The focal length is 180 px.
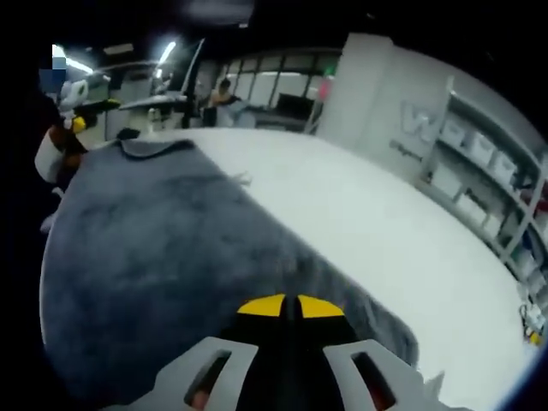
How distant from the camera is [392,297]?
167 mm

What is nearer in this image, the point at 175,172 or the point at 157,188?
the point at 157,188

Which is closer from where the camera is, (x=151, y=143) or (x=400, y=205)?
(x=151, y=143)

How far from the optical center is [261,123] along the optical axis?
2192 mm

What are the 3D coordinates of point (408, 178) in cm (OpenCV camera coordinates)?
(170.2, -48.1, 207.3)

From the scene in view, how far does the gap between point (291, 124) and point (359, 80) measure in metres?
1.272

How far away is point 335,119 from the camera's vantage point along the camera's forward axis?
95.93 inches

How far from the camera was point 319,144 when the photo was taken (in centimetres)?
86.3

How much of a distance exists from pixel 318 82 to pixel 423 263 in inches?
158.63

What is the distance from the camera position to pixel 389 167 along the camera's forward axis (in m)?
2.226

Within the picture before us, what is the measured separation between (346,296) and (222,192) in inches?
8.43

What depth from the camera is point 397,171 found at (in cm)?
215.4

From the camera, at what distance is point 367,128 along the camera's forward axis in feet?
7.488

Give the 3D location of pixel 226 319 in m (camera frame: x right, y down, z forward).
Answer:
(-0.043, 0.078, 0.113)

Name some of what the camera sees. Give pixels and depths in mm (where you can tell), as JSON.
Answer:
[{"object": "towel", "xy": [163, 248], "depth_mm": 147}, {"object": "person", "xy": [223, 92]}]

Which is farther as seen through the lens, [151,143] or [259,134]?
[259,134]

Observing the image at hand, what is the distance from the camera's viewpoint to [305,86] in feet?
10.845

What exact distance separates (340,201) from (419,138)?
245.3 centimetres
